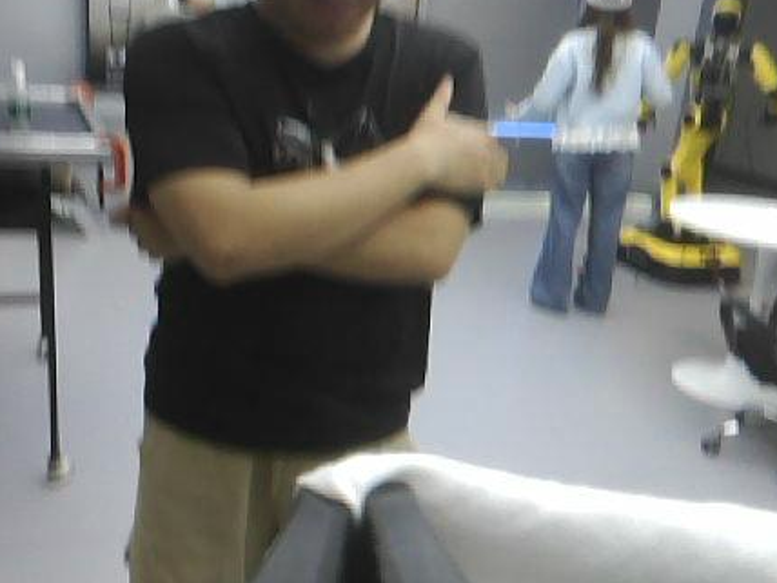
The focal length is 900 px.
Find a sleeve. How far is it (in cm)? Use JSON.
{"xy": [182, 122], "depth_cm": 79.6}
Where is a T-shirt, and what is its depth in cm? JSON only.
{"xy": [295, 362], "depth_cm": 93.3}
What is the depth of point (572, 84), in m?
3.856
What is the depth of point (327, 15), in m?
0.828
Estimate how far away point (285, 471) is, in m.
0.969
